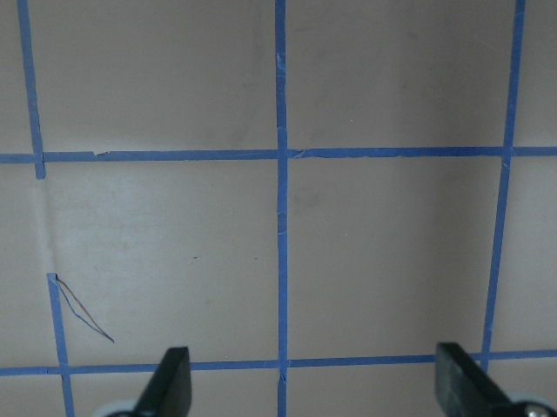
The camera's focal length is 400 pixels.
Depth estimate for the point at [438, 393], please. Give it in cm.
about 14.4 centimeters
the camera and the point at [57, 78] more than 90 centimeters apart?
nope
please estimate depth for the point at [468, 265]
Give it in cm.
about 45.3 centimeters
